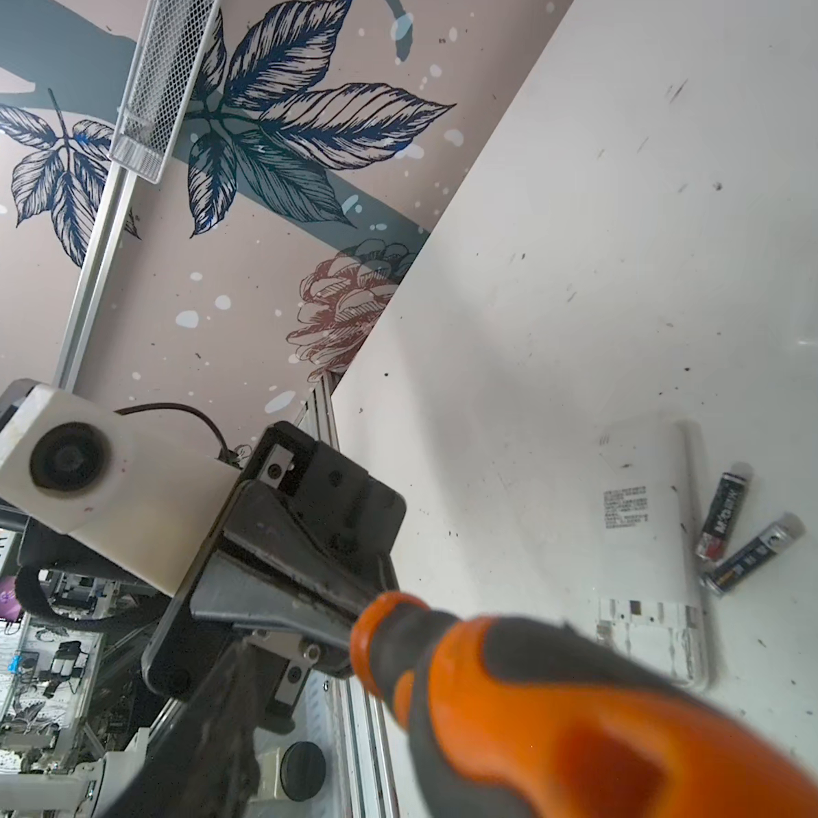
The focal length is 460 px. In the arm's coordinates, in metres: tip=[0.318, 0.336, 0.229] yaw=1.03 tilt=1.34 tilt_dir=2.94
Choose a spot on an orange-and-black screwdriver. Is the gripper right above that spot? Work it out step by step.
Orange-and-black screwdriver: pixel (548, 730)
Going straight down, the gripper lands at: (789, 733)
Error right in the image ≈ 0.054 m, after correcting for the viewing angle (in raw pixels, the point is left of the landing spot)
Error up in the image ≈ -0.016 m
Image right, in the arm's axes = (cos(yaw), sin(yaw)) = (cos(1.03), sin(1.03)) = (0.515, 0.857)
Image up, in the arm's axes = (-sin(yaw), cos(yaw)) = (-0.857, 0.515)
Move = error right · image right + error up · image up = 0.054 · (0.515, 0.857) + (-0.016) · (-0.857, 0.515) = (0.042, 0.038) m
Goal = tip + move = (0.318, 0.336) + (0.042, 0.038) = (0.360, 0.374) m
Length of the move = √(0.042² + 0.038²) = 0.057 m
Lined up (within 0.02 m)? 0.057 ≥ 0.02, so no
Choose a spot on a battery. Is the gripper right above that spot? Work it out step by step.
Battery: pixel (782, 533)
Going straight down, the gripper lands at: (789, 733)
Error right in the image ≈ 0.035 m
Error up in the image ≈ 0.066 m
Image right, in the arm's axes = (cos(yaw), sin(yaw)) = (cos(1.03), sin(1.03)) = (0.515, 0.857)
Image up, in the arm's axes = (-sin(yaw), cos(yaw)) = (-0.857, 0.515)
Move = error right · image right + error up · image up = 0.035 · (0.515, 0.857) + 0.066 · (-0.857, 0.515) = (-0.039, 0.064) m
Goal = tip + move = (0.318, 0.336) + (-0.039, 0.064) = (0.279, 0.400) m
Length of the move = √((-0.039)² + 0.064²) = 0.075 m
Lined up (within 0.02 m)? 0.075 ≥ 0.02, so no
